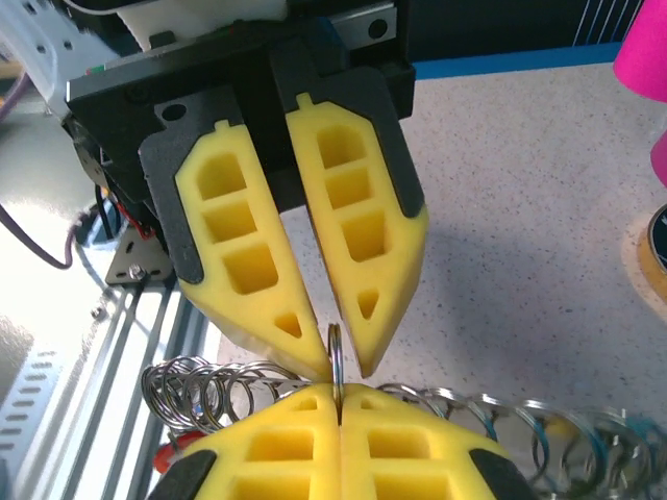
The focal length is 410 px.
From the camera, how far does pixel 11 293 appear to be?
407mm

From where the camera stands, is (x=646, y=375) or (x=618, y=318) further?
(x=618, y=318)

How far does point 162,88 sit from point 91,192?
473 mm

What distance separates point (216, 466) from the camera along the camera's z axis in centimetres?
6.0

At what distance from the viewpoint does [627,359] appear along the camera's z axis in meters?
0.306

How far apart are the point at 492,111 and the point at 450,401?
1.278 feet

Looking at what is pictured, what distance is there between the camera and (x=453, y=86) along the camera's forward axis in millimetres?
570

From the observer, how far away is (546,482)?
0.846 feet

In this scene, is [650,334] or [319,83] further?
[650,334]

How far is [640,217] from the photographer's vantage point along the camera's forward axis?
0.391m

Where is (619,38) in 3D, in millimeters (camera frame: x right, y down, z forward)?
(436, -332, 619)

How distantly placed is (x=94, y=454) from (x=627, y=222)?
50.3 cm

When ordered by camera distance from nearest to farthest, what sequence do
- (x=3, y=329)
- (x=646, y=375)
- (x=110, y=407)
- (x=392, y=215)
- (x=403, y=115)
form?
(x=392, y=215)
(x=403, y=115)
(x=646, y=375)
(x=110, y=407)
(x=3, y=329)

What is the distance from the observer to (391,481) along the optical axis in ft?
0.194

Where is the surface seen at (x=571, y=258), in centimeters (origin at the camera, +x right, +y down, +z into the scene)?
(21.6, 0.4, 36.9)

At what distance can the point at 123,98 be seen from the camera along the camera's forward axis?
10.4 centimetres

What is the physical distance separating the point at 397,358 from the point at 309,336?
0.251 metres
